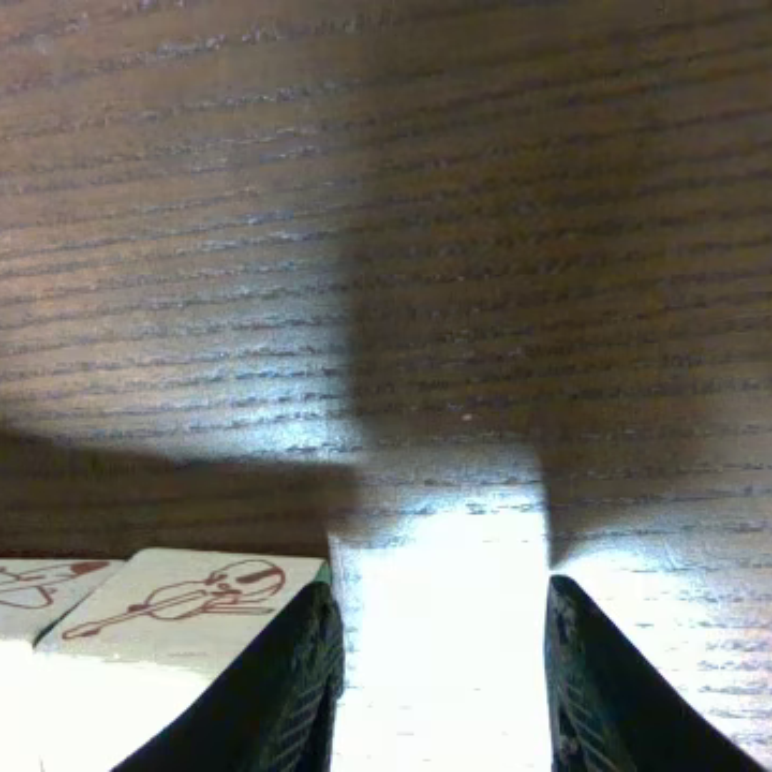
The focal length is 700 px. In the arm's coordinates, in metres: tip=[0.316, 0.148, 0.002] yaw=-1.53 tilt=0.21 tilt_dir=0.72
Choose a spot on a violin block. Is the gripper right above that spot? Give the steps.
Violin block: pixel (134, 655)
Where the gripper would land: (436, 581)
Offset right in the picture ≈ -0.037 m
Offset up in the picture ≈ 0.001 m
Picture right, in the arm's axes = (cos(yaw), sin(yaw)) = (cos(-1.53), sin(-1.53)) = (0.041, -0.999)
Picture up, in the arm's axes = (-sin(yaw), cos(yaw)) = (0.999, 0.041)
Move = offset right · picture right + offset up · picture up = -0.037 · (0.041, -0.999) + 0.001 · (0.999, 0.041) = (-0.001, 0.037) m
Goal = tip + move = (0.316, 0.148) + (-0.001, 0.037) = (0.315, 0.185) m
Length of the move = √((-0.001)² + 0.037²) = 0.037 m
Lined up (within 0.02 m)? 0.037 ≥ 0.02, so no
